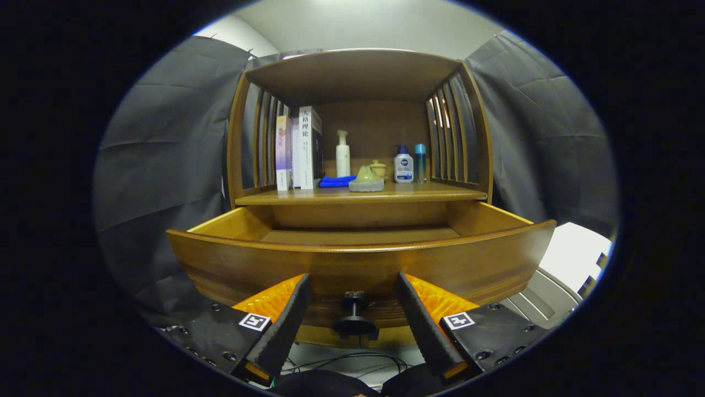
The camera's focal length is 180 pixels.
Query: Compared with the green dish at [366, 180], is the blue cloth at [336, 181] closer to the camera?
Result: no
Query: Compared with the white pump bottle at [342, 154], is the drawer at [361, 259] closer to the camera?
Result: yes
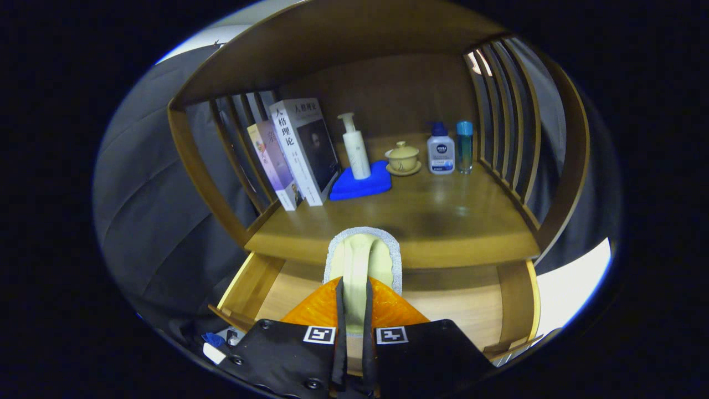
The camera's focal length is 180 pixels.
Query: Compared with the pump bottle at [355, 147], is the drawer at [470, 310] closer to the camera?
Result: yes
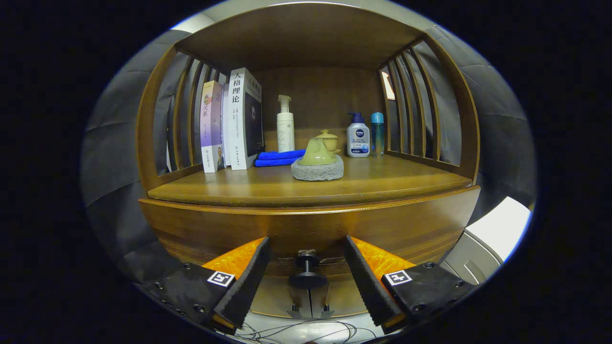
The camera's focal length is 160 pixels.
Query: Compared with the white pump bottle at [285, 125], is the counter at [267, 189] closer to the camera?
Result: yes
